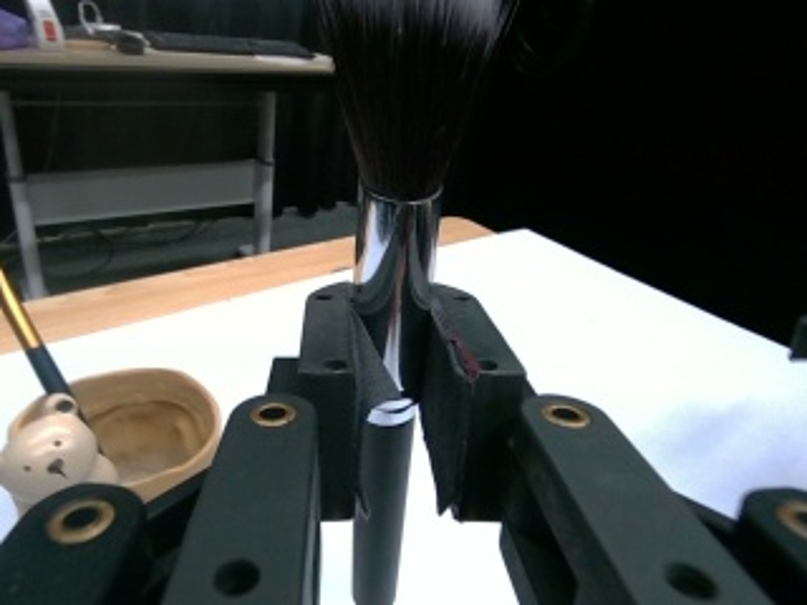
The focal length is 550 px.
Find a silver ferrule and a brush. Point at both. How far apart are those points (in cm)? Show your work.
Silver ferrule: at (397, 223), depth ≈ 8.6 cm
Brush: at (412, 46), depth ≈ 7.0 cm
Offset in the image plane ≈ 2.0 cm
Depth offset = 8.6 - 7.0 = 1.6 cm
Distance = sqrt(offset in the image plane^2 + depth offset^2) = sqrt(2.0^2 + 1.6^2) = 2.6 cm
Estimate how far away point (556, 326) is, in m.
0.465
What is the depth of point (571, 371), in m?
0.409
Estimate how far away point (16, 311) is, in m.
0.208
